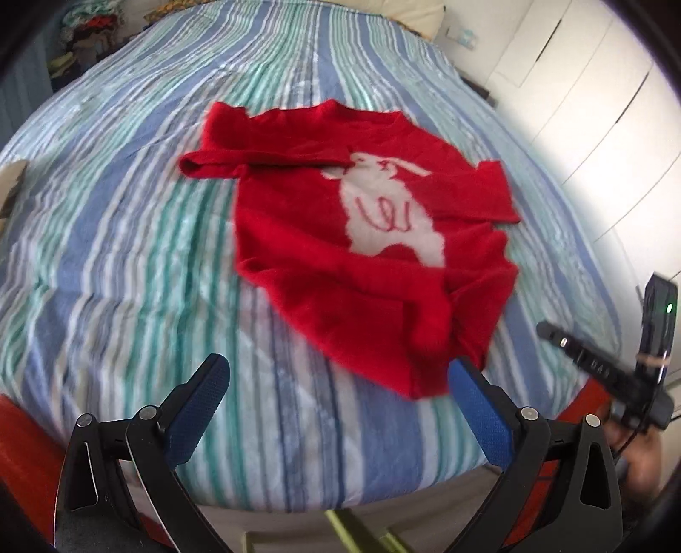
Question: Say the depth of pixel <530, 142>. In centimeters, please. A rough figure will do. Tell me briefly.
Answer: The distance between the lens and pixel <530, 142> is 121 cm.

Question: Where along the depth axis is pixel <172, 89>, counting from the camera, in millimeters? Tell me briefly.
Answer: The depth of pixel <172, 89> is 395 mm.

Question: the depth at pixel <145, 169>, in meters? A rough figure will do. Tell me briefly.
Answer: From where the picture was taken, pixel <145, 169> is about 0.28 m away.

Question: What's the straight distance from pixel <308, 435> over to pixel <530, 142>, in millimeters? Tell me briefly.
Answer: The distance of pixel <308, 435> from pixel <530, 142> is about 1957 mm.

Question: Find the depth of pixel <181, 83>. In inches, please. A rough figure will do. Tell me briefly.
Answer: The z-distance from the camera to pixel <181, 83> is 16 in.

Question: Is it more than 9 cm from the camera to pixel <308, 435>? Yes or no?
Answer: Yes.

